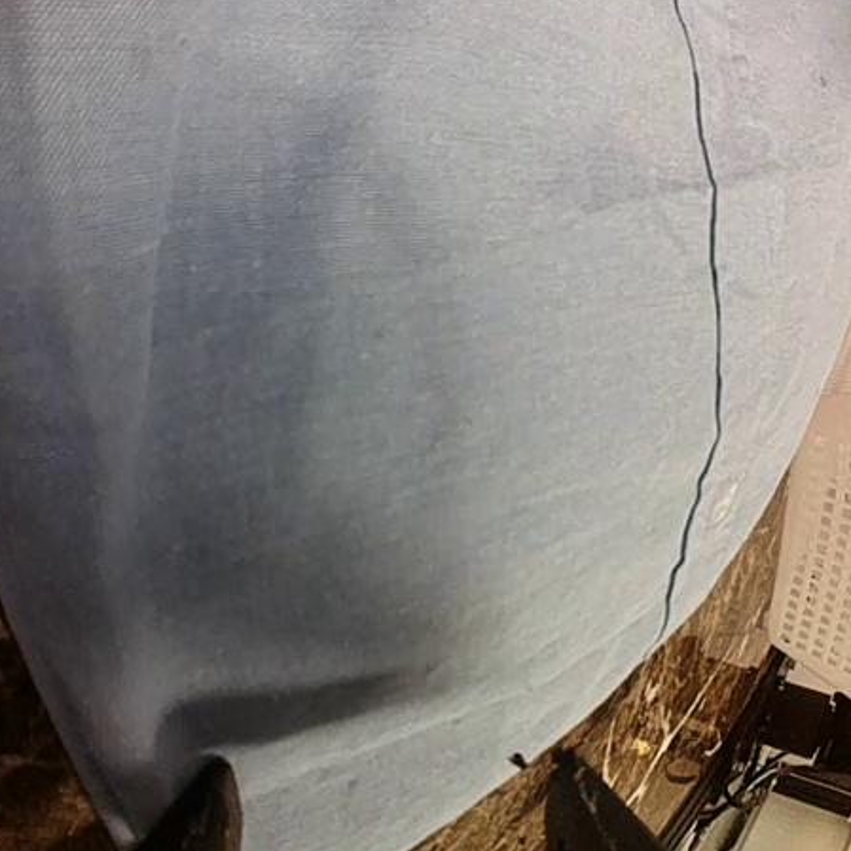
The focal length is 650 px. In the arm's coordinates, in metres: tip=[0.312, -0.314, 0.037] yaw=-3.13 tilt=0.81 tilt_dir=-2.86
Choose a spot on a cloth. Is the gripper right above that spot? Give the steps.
Cloth: pixel (385, 330)
Going straight down, the gripper lands at: (325, 745)
Offset right in the image ≈ 0.012 m
Offset up in the image ≈ 0.069 m
Image right, in the arm's axes = (cos(yaw), sin(yaw)) = (cos(-3.13), sin(-3.13)) = (-1.000, -0.012)
Image up, in the arm's axes = (-sin(yaw), cos(yaw)) = (0.012, -1.000)
Move = offset right × image right + offset up × image up = 0.012 × (-1.000, -0.012) + 0.069 × (0.012, -1.000) = (-0.011, -0.069) m
Target = tip + move = (0.312, -0.314) + (-0.011, -0.069) = (0.301, -0.383) m
Length of the move = √((-0.011)² + (-0.069)²) = 0.070 m
Lined up (within 0.02 m)? 0.070 ≥ 0.02, so no
